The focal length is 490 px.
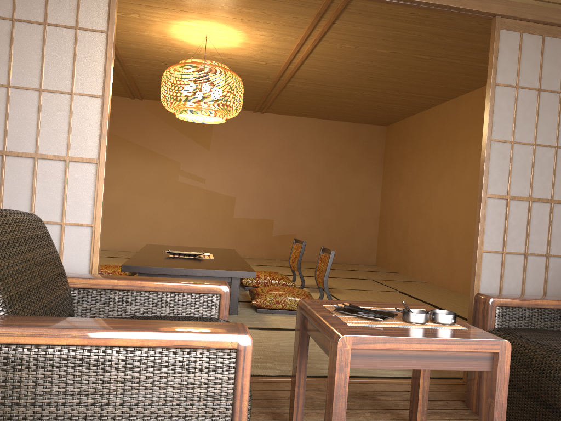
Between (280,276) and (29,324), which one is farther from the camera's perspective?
(280,276)

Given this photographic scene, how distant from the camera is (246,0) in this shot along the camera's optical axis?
154 inches

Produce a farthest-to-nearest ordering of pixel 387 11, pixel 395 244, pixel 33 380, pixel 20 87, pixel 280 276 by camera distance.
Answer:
pixel 395 244, pixel 280 276, pixel 387 11, pixel 20 87, pixel 33 380

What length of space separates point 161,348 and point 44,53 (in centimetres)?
165

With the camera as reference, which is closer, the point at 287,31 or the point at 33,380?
the point at 33,380

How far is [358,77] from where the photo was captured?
5.80 meters

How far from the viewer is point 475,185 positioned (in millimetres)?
5794

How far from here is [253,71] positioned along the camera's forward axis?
19.3 ft

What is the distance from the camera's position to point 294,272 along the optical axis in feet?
18.2

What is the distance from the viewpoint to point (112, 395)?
3.69 feet

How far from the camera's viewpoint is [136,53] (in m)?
5.51

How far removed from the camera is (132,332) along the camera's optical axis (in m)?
1.13

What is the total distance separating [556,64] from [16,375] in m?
4.25

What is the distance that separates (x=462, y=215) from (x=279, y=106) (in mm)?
3308

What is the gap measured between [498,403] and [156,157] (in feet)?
23.8

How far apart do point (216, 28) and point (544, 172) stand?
3092 millimetres

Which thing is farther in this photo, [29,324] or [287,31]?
[287,31]

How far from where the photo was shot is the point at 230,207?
824cm

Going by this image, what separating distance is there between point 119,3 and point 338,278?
417 cm

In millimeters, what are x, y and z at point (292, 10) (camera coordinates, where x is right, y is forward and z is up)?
(102, 4024, 1735)

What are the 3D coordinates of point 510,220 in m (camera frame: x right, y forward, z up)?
(1.56, 3.29, 0.00)

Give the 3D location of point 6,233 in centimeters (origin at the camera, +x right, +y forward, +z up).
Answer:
(-77, 137, -4)

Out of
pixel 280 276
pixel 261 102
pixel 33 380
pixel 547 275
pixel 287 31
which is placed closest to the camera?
pixel 33 380
